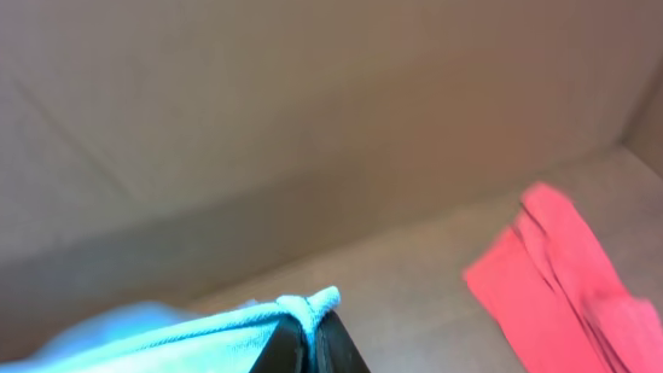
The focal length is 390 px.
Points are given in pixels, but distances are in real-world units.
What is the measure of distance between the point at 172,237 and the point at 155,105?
208mm

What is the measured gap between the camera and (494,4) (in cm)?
36.1

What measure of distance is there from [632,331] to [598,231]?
0.157 meters

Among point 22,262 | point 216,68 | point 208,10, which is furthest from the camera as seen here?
point 22,262

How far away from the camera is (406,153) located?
49.9 centimetres

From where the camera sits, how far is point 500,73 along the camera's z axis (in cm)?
43.8

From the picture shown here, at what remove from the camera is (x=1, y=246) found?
0.407 meters

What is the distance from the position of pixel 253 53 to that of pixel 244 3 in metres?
0.044

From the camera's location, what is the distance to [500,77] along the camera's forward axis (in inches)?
17.44

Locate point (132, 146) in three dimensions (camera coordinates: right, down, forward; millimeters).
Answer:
(-190, -38, 362)

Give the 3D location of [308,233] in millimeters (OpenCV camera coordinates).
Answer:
(-34, 69, 574)

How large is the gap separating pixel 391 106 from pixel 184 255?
334 millimetres

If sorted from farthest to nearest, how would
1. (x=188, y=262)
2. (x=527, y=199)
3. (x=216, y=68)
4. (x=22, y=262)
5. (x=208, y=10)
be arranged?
1. (x=527, y=199)
2. (x=188, y=262)
3. (x=22, y=262)
4. (x=216, y=68)
5. (x=208, y=10)

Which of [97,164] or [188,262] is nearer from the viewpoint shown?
[97,164]

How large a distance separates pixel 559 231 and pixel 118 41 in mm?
575

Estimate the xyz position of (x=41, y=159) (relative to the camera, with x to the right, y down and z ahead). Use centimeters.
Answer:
(-26.4, -2.4, 33.9)

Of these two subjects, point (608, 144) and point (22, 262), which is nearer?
point (22, 262)

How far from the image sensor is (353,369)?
0.207 feet

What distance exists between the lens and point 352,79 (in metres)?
0.383

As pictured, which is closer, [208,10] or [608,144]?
[208,10]

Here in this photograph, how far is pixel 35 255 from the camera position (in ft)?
1.421

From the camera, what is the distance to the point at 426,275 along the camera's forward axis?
575 mm

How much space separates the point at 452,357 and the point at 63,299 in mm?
527
